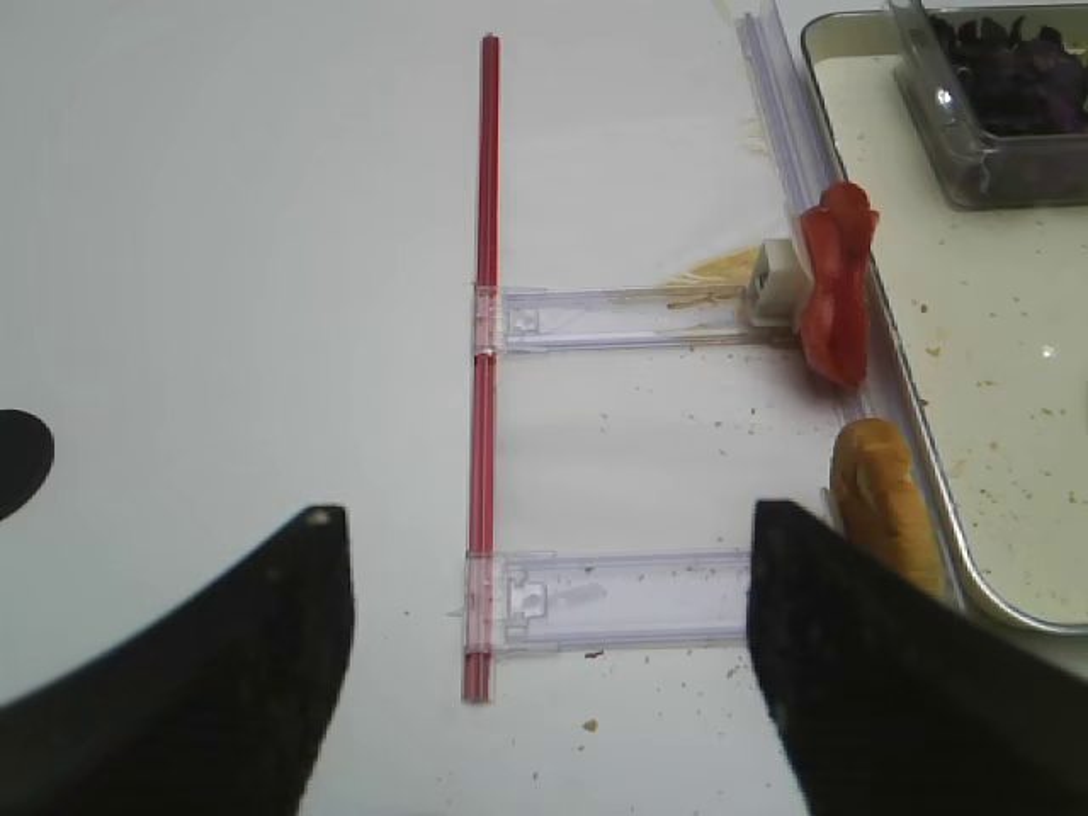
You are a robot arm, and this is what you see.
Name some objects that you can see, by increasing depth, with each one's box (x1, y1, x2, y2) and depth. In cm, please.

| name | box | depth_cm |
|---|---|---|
| brown sausage-shaped object | [831, 418, 944, 598] | 25.9 |
| clear plastic strip | [466, 551, 750, 653] | 33.1 |
| red rod | [462, 34, 500, 704] | 35.3 |
| red plastic object | [799, 182, 879, 388] | 35.7 |
| black round object | [0, 410, 54, 520] | 37.8 |
| clear plastic strip | [476, 284, 796, 354] | 40.7 |
| clear plastic container | [889, 0, 1088, 209] | 41.8 |
| dark purple object | [930, 15, 1088, 136] | 45.2 |
| clear plastic strip | [738, 0, 838, 216] | 45.9 |
| metal tray | [801, 12, 1088, 634] | 50.0 |

